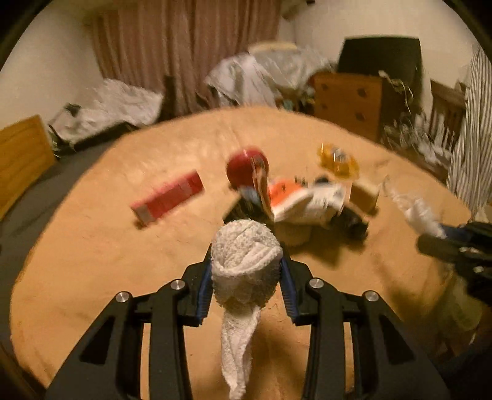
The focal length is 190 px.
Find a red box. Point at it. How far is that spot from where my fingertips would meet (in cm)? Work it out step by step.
Where the fingertips would meet: at (248, 252), depth ≈ 13.1 cm
Red box: at (168, 197), depth ≈ 30.5 cm
Ahead = object depth - fingertip depth = 30.5 - 13.1 = 17.4 cm
Right of the fingertips ≈ -13.9 cm
Down from the fingertips ≈ -4.4 cm
Total distance = √(ahead² + right² + down²) = √(17.4² + (-13.9)² + (-4.4)²) = 22.7 cm
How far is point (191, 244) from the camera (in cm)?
24.6
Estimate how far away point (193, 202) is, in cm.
32.8
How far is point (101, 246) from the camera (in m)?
0.243
